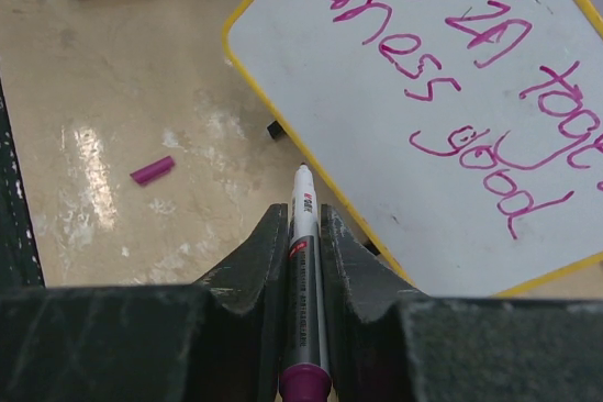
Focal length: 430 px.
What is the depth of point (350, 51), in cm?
30.8
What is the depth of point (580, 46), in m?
0.25
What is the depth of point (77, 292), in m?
0.03
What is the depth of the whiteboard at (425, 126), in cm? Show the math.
Real size: about 19.6 cm
Opposite edges: (339, 195), (578, 7)
Apparent size = sqrt((578 - 339)^2 + (195 - 7)^2) = 304 px
Depth = focal length * real size / apparent size = 430 * 19.6 / 304 = 27.7 cm
